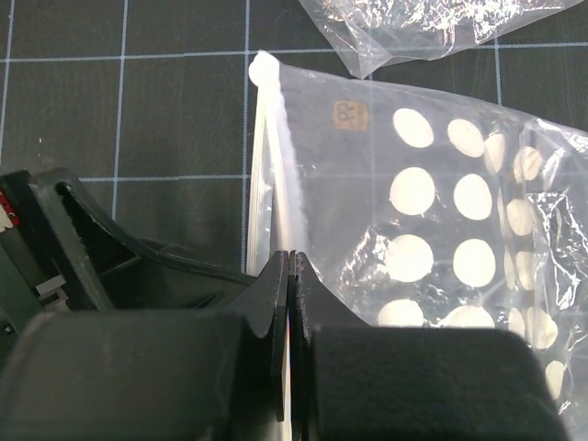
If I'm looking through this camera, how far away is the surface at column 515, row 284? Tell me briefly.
The surface at column 515, row 284 sits 27.1 cm from the camera.
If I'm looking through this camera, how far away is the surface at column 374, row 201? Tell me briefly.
The surface at column 374, row 201 sits 27.8 cm from the camera.
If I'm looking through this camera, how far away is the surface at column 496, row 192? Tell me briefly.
The surface at column 496, row 192 sits 28.1 cm from the camera.
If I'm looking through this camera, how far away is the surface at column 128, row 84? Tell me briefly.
The surface at column 128, row 84 sits 30.6 cm from the camera.
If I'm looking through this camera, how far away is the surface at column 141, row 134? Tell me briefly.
The surface at column 141, row 134 sits 30.1 cm from the camera.
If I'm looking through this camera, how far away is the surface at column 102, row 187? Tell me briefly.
The surface at column 102, row 187 sits 29.8 cm from the camera.
